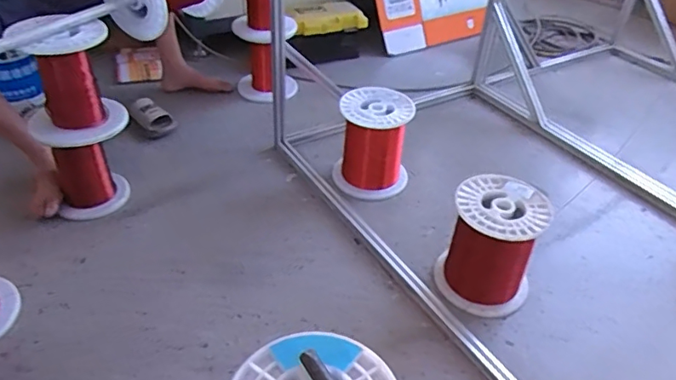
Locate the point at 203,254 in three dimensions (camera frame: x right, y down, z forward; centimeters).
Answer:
(-31.6, 15.2, 124.5)

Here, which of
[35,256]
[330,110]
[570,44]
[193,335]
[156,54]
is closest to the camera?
[193,335]

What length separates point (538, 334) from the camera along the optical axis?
1.12m

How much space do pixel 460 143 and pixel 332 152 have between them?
40.0 cm

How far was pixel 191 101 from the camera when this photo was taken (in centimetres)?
183.3

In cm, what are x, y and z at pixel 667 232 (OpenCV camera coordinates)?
(85.5, 10.9, 136.8)

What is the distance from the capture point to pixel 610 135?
1.71 m

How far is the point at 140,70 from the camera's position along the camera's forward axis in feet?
6.06

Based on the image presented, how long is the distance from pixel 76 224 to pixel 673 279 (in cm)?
144.1

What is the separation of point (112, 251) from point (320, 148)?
2.114 feet

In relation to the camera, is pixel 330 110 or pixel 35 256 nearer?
pixel 35 256

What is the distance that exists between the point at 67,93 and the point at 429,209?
92.7cm

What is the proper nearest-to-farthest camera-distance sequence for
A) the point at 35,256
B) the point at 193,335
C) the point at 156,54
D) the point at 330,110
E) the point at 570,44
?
1. the point at 193,335
2. the point at 35,256
3. the point at 330,110
4. the point at 156,54
5. the point at 570,44

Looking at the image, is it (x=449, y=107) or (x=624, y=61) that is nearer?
(x=449, y=107)

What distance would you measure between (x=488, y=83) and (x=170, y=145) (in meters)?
1.10

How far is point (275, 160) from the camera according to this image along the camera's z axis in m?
1.55

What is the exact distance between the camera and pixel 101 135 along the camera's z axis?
1183 millimetres

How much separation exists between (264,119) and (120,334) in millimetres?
787

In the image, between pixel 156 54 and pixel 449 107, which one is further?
pixel 156 54

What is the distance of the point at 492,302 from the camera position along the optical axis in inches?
45.22

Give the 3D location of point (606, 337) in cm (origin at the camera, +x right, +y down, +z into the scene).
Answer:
(57.5, 31.6, 112.9)

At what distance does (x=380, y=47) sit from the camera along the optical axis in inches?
80.62

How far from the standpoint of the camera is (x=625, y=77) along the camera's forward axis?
2080mm
